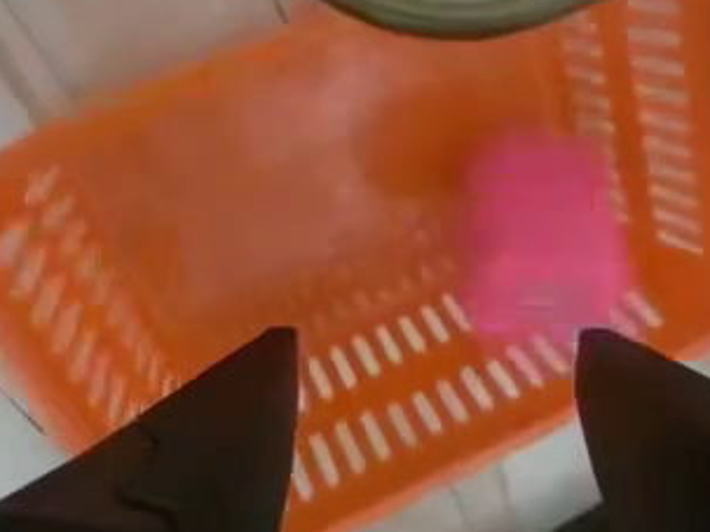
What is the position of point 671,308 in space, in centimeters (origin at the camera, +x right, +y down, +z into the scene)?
(8.2, 1.1, 19.5)

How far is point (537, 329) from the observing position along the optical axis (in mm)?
197

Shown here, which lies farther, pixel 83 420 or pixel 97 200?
pixel 97 200

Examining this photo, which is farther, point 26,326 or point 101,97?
point 101,97

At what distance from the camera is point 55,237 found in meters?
0.158

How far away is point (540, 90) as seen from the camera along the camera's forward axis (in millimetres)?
199

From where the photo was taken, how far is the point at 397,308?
0.216m

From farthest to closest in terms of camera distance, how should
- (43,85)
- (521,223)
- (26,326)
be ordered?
(521,223), (43,85), (26,326)

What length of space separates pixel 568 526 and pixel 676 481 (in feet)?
0.772

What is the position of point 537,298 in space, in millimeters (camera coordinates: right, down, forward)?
(48, 8, 197)

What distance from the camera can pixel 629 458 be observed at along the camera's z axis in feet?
0.296

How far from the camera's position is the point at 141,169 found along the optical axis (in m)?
0.180

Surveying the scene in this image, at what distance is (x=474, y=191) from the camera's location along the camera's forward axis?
0.653 feet

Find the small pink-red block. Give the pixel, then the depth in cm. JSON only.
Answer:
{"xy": [547, 237], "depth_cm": 19.3}

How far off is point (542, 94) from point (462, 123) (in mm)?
23

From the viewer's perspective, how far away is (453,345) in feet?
0.662

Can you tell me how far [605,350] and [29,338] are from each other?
0.101 meters

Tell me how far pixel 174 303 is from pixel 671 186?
130 millimetres
